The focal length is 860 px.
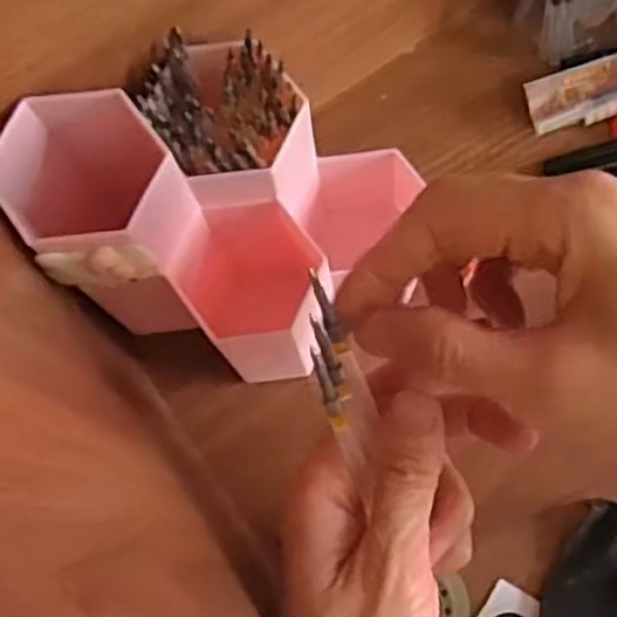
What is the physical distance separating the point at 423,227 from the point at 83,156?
0.552 ft

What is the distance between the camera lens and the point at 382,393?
0.888 ft

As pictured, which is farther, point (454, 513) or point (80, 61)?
point (80, 61)

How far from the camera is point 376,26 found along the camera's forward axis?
1.380 ft

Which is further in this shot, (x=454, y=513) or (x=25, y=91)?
(x=25, y=91)

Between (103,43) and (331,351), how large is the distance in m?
0.14

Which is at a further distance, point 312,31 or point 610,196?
point 312,31

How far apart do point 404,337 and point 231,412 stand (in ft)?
0.57

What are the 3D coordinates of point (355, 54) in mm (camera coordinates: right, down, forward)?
(24, -124, 429)

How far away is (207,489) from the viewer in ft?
1.23

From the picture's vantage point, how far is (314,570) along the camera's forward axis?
0.25 meters

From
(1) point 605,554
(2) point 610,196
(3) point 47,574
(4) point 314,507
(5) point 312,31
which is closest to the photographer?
(3) point 47,574

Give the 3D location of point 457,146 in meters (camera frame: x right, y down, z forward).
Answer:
(0.074, -0.080, 0.426)

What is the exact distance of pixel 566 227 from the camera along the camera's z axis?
0.703 ft

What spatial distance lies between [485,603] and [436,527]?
107mm

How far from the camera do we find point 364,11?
40.6 centimetres

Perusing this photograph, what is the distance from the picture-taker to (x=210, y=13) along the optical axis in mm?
338

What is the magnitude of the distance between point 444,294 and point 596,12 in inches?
8.63

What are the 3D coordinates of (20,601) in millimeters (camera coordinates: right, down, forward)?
(-36, 37, 111)

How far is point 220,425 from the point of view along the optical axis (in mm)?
390

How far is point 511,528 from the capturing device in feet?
1.20

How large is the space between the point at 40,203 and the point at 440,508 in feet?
0.63

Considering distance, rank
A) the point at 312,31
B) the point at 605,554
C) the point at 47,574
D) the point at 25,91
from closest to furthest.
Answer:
the point at 47,574 < the point at 25,91 < the point at 605,554 < the point at 312,31
